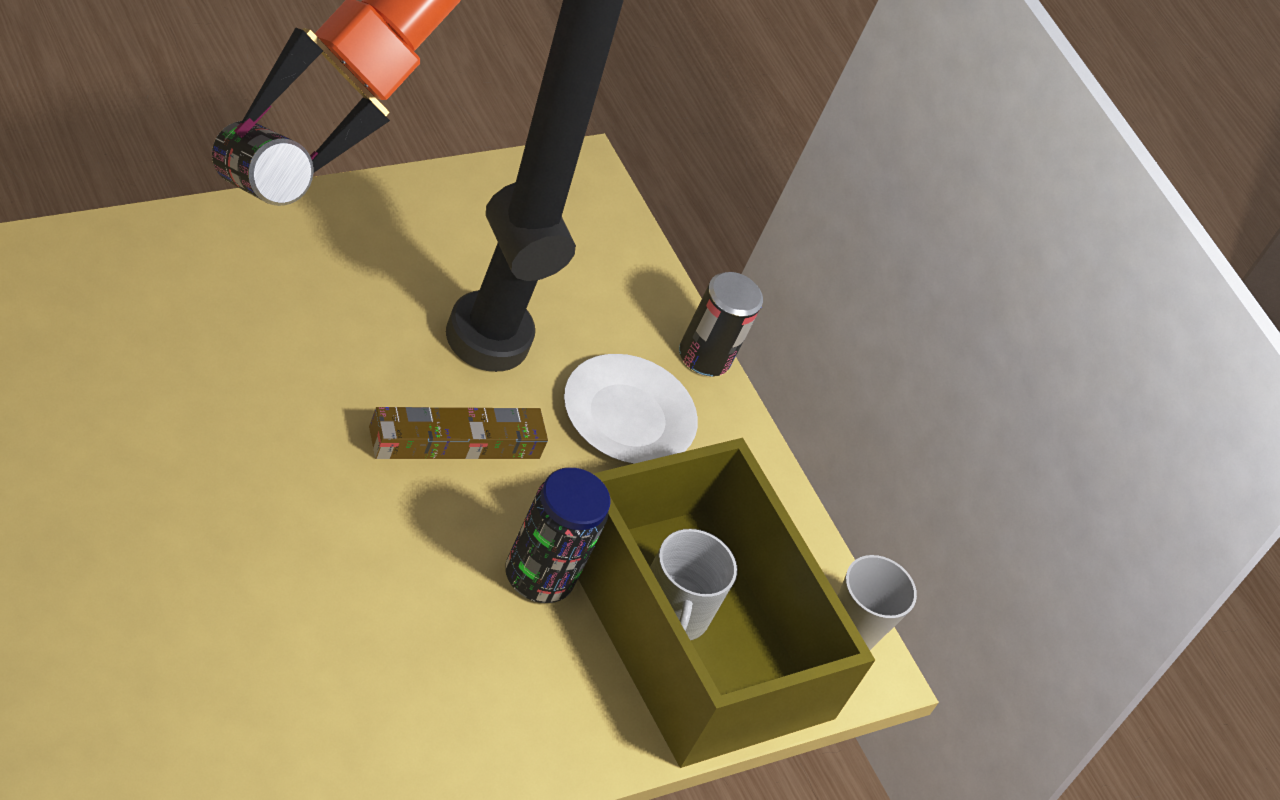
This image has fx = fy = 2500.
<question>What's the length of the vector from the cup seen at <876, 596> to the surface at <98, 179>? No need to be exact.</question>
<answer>160 centimeters</answer>
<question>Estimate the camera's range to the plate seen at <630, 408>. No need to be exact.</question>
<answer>288 centimeters</answer>
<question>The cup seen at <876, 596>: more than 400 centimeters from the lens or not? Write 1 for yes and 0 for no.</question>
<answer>0</answer>
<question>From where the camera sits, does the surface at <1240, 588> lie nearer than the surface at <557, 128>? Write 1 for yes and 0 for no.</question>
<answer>0</answer>
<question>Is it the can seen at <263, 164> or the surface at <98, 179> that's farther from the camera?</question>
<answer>The surface at <98, 179></answer>
